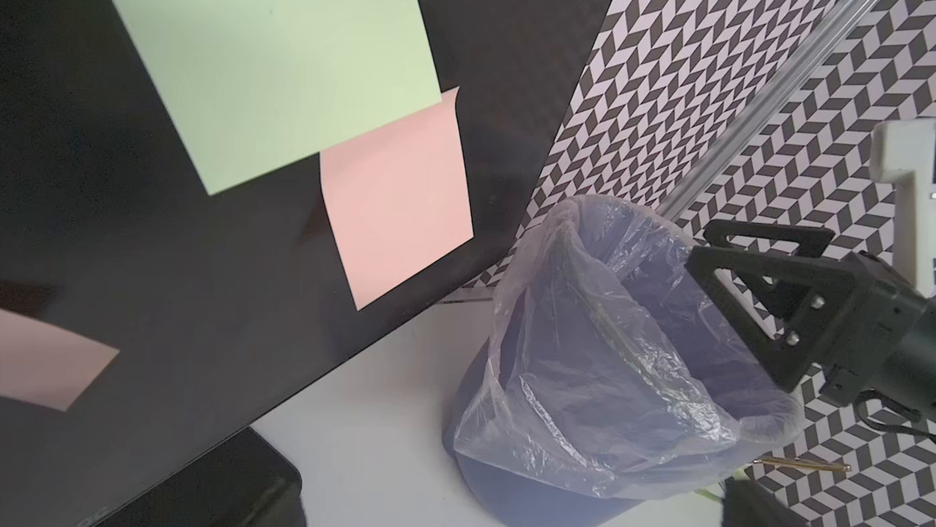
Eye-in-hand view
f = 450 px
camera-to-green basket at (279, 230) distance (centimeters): Not in the image.
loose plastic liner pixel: (557, 253)
